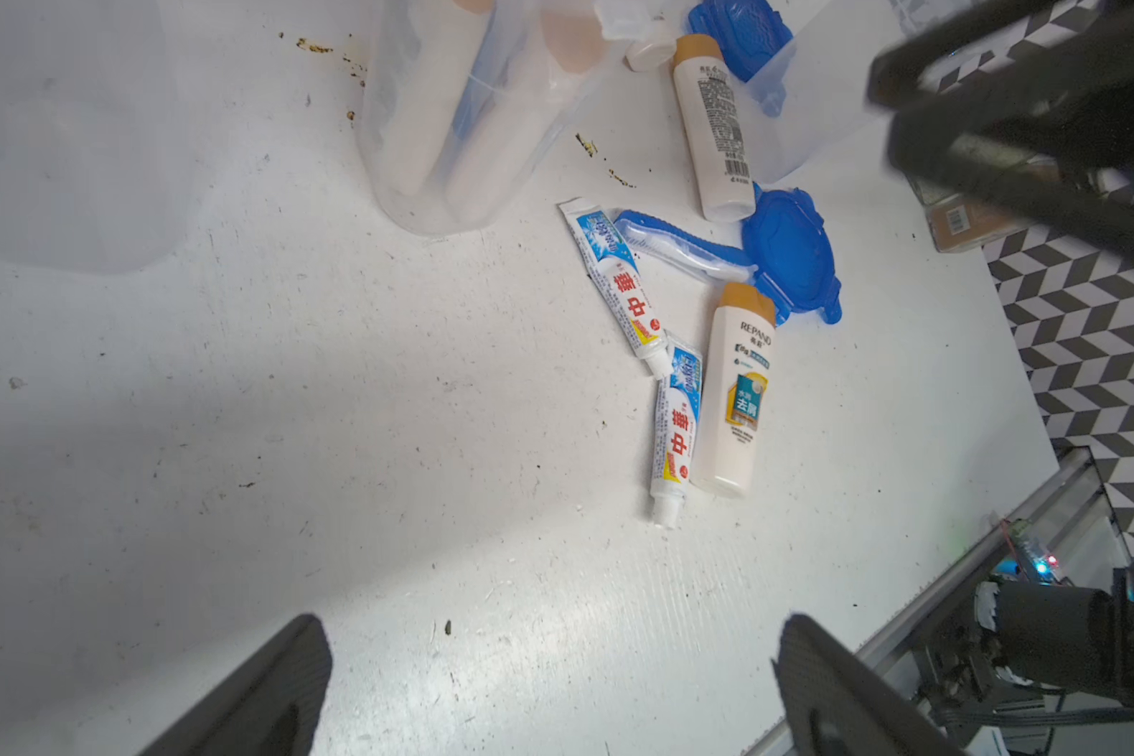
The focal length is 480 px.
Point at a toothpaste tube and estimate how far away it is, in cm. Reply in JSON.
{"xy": [609, 260], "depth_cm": 27.0}
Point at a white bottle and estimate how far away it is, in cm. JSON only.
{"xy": [705, 84], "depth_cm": 32.7}
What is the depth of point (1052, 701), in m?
0.30
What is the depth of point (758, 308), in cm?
29.8
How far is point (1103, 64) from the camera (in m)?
0.11
